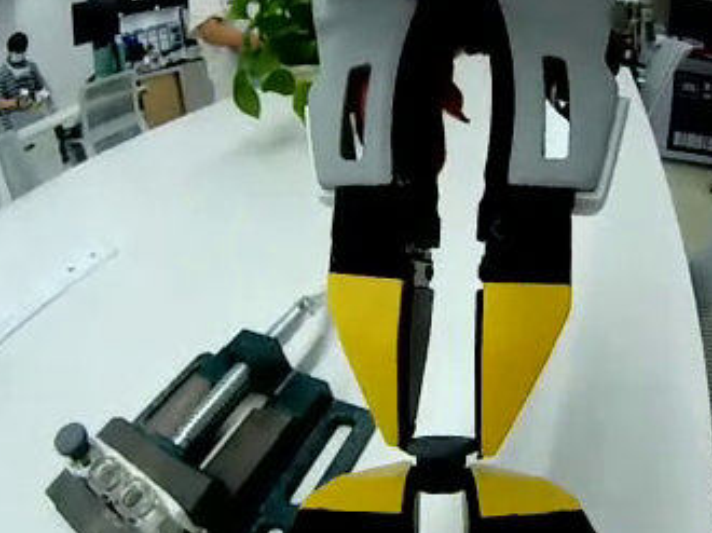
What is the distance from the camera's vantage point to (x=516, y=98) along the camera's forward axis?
0.319ft

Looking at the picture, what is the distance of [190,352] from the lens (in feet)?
1.02

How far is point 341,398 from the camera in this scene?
257 mm

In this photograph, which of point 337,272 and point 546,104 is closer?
point 546,104

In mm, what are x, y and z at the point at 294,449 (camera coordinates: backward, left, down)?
(-215, 33, 91)

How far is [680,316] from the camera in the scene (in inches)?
10.40

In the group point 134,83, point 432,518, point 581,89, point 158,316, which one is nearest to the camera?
point 581,89

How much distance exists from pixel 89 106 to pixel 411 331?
10.827 feet

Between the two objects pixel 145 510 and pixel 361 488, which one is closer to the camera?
pixel 361 488

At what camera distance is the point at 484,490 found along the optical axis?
0.09 m

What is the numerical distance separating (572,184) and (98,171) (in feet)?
3.26

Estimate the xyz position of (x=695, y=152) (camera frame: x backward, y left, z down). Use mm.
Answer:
(-2036, -1919, -684)

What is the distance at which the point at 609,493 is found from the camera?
0.17 meters

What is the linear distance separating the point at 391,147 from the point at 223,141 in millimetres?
838

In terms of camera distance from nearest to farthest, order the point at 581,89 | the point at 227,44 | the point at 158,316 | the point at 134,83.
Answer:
the point at 581,89 → the point at 158,316 → the point at 227,44 → the point at 134,83

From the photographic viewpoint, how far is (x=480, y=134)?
67.8cm

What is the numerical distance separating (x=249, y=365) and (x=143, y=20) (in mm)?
5868

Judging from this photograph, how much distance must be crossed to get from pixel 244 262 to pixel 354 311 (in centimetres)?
31.9

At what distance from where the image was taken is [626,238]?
1.192 feet

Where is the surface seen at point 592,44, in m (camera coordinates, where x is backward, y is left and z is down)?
(-0.089, -0.054, -0.054)

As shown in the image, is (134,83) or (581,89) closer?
(581,89)

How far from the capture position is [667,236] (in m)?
0.36

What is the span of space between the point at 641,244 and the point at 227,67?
1.66 m
